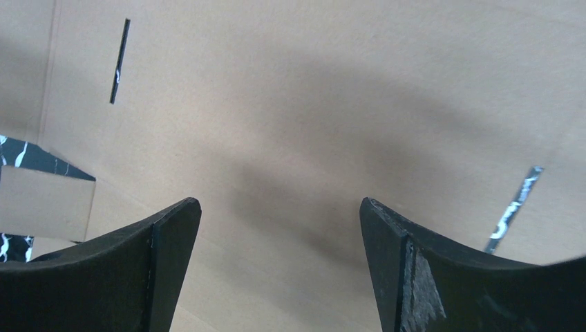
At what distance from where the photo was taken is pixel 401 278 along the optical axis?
0.10 meters

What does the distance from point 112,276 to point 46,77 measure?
0.24m

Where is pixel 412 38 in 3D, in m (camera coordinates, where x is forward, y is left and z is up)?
(0.148, -0.059, 0.065)

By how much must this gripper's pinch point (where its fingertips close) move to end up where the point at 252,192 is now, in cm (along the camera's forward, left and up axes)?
(3.9, 1.8, 0.3)

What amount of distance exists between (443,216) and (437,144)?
3.8 cm

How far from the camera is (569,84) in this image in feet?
0.43

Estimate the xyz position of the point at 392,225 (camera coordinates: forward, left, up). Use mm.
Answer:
(105, -35, -20)

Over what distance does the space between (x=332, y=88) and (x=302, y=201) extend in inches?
2.64

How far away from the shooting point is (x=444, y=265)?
0.230 feet

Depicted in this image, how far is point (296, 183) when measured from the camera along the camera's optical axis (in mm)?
178

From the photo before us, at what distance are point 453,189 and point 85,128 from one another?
255 millimetres

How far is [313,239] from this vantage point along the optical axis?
7.06 inches

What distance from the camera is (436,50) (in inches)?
5.72

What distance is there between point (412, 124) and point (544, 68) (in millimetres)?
60

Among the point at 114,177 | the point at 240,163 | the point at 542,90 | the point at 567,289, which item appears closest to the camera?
the point at 567,289

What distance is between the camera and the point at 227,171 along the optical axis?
0.19 m

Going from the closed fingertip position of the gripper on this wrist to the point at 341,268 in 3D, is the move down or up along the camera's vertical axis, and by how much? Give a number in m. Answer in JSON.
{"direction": "down", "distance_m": 0.041}

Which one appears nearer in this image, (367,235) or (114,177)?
(367,235)

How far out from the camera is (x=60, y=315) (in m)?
0.06

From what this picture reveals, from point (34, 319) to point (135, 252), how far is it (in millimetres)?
33

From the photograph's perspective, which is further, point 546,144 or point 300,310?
point 300,310

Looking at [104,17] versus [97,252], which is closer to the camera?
[97,252]

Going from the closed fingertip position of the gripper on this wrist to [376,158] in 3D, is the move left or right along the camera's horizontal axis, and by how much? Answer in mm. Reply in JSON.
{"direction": "right", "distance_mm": 52}

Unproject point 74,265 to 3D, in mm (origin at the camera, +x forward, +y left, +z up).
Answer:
(65, 48, -21)

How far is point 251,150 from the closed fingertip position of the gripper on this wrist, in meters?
0.05

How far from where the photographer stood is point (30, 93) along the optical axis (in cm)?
24.1

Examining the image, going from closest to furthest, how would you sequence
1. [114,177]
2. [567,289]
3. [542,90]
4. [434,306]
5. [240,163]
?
[567,289] < [434,306] < [542,90] < [240,163] < [114,177]
